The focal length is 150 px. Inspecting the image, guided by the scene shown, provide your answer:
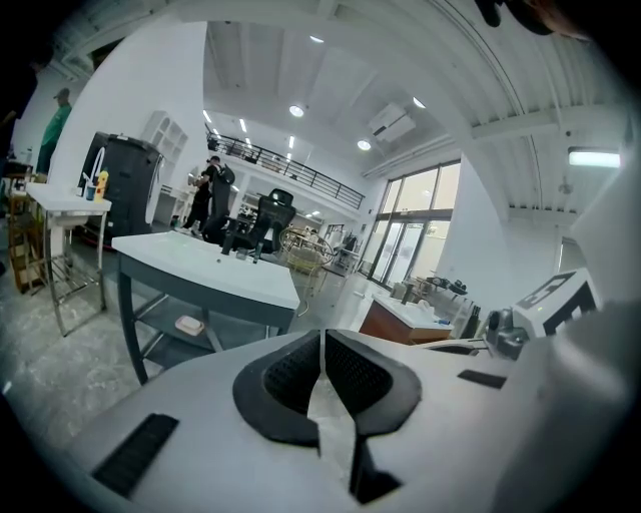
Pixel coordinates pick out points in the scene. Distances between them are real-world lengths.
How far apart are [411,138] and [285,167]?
5.048 meters

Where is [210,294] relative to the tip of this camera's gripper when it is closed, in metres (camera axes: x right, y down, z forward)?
(-0.343, 0.062, 0.286)

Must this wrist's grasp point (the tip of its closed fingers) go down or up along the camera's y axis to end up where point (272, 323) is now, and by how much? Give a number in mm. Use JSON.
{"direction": "down", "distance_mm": 170}

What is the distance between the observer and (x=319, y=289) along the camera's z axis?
2365 millimetres

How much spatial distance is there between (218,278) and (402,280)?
4.648m

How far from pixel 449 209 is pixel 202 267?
15.855 ft

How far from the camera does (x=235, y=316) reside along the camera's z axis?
1.416ft

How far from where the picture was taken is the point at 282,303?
46.9 cm

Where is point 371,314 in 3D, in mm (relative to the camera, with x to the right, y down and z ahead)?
(367, 425, 1042)

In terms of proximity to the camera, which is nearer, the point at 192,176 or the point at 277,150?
the point at 192,176

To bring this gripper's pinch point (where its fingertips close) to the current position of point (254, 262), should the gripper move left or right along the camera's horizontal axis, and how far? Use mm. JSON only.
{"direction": "left", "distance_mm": 344}

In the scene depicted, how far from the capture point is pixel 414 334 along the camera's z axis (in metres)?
0.711

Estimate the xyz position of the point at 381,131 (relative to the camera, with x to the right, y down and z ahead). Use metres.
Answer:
(1.867, -3.875, 3.749)

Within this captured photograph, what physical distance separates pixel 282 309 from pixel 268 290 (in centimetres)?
8.8

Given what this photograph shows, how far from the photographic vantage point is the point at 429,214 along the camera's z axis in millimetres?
3791

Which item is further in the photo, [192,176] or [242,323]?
[192,176]

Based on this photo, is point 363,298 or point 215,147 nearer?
point 363,298

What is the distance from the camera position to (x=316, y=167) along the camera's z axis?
6205 millimetres

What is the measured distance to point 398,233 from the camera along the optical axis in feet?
15.748

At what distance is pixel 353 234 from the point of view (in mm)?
6797

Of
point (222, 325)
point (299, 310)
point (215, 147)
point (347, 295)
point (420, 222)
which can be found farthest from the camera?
point (215, 147)

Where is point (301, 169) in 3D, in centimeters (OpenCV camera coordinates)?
(-82.8, -377.5, 606.5)

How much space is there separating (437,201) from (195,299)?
17.414 ft

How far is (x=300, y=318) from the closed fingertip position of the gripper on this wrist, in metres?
1.338

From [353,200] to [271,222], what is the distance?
19.186 ft

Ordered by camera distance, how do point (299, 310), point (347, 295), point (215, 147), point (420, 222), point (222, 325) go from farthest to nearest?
point (215, 147) > point (420, 222) > point (347, 295) > point (299, 310) > point (222, 325)

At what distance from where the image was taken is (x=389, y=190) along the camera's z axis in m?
6.011
